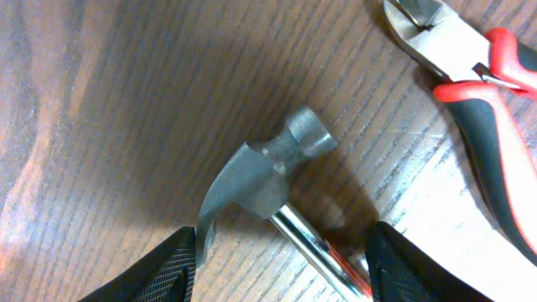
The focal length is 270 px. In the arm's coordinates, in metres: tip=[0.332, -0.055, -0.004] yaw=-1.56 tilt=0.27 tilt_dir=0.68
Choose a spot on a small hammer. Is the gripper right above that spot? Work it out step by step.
Small hammer: at (250, 184)
Going straight down, the gripper lands at: (270, 234)
Offset right in the image ≈ -0.005 m
Offset up in the image ≈ 0.025 m
Image right, in the arm's axes = (cos(yaw), sin(yaw)) = (cos(-1.56), sin(-1.56)) = (0.011, -1.000)
Image up, in the arm's axes = (-sin(yaw), cos(yaw)) = (1.000, 0.011)
Move = offset right × image right + offset up × image up = -0.005 × (0.011, -1.000) + 0.025 × (1.000, 0.011) = (0.025, 0.005) m
Goal = tip + move = (0.332, -0.055) + (0.025, 0.005) = (0.357, -0.050) m
Length of the move = √(0.025² + 0.005²) = 0.025 m
Lined up (within 0.02 m)? 0.025 ≥ 0.02, so no
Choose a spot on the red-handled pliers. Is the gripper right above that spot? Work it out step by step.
Red-handled pliers: at (480, 62)
Going straight down, the gripper lands at: (270, 234)
Offset right in the image ≈ 0.057 m
Offset up in the image ≈ 0.062 m
Image right, in the arm's axes = (cos(yaw), sin(yaw)) = (cos(-1.56), sin(-1.56)) = (0.011, -1.000)
Image up, in the arm's axes = (-sin(yaw), cos(yaw)) = (1.000, 0.011)
Move = offset right × image right + offset up × image up = 0.057 × (0.011, -1.000) + 0.062 × (1.000, 0.011) = (0.063, -0.056) m
Goal = tip + move = (0.332, -0.055) + (0.063, -0.056) = (0.395, -0.111) m
Length of the move = √(0.063² + (-0.056)²) = 0.084 m
Lined up (within 0.02 m)? 0.084 ≥ 0.02, so no
